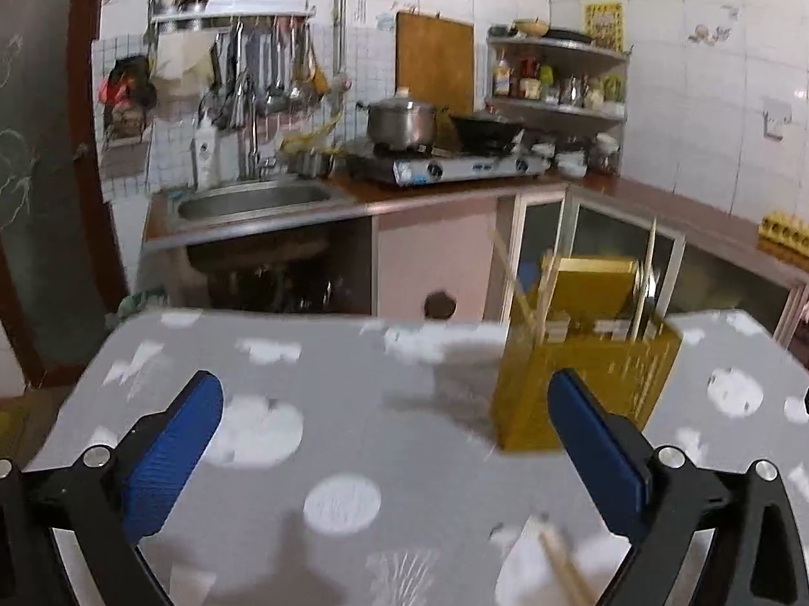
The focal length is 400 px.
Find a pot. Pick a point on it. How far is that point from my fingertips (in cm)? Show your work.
Where the fingertips would meet: pixel (381, 366), depth: about 13.1 cm
Pot: pixel (401, 125), depth: about 127.1 cm
Ahead = object depth - fingertip depth = 127.1 - 13.1 = 114.0 cm
Right of the fingertips: about 6.5 cm
Down from the fingertips: about -49.5 cm
Total distance = sqrt(ahead^2 + right^2 + down^2) = sqrt(114.0^2 + 6.5^2 + (-49.5)^2) = 124.5 cm
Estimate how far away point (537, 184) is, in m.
1.421
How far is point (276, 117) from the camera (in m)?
1.367
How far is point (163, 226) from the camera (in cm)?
91.3
